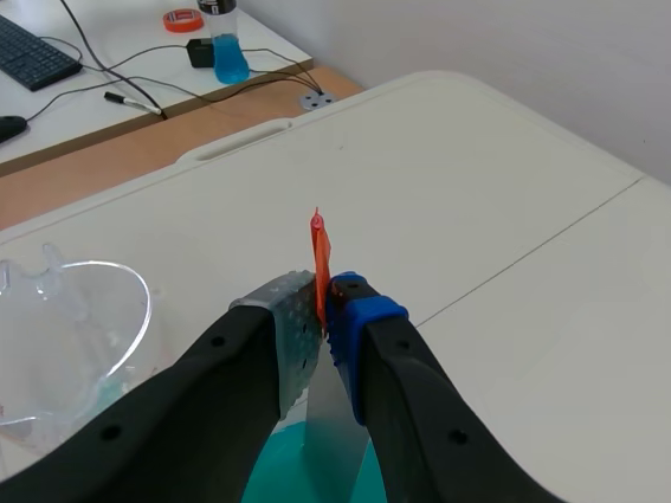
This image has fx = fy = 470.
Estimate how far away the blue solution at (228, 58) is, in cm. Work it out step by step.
Real size ≈ 5.7 cm
Endpoints: (214, 59), (243, 58)
Size in the image = √((243 − 214)² + (59 − 58)²) = 29 px
Depth = focal length × real size ÷ size in the image = 470 × 5.7 ÷ 29 = 92.4 cm
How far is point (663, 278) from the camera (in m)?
0.347
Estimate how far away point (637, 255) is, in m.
0.361
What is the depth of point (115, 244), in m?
0.360
